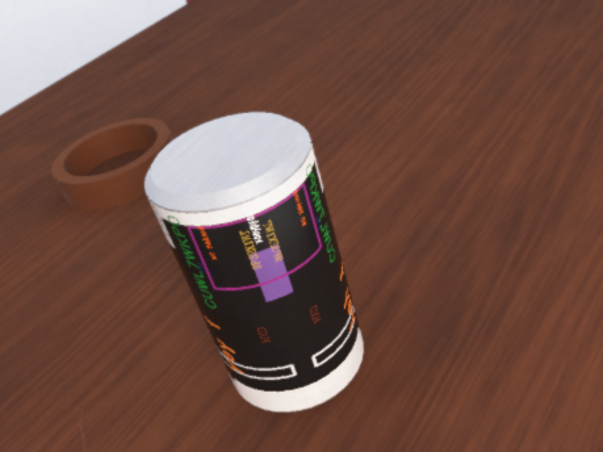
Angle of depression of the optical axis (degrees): 35
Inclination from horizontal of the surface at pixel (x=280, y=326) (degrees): 90
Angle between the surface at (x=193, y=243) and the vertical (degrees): 0
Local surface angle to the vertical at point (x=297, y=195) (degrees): 0
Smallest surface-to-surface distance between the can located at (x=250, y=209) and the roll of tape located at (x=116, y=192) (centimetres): 19.1
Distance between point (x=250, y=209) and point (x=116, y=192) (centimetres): 27.8
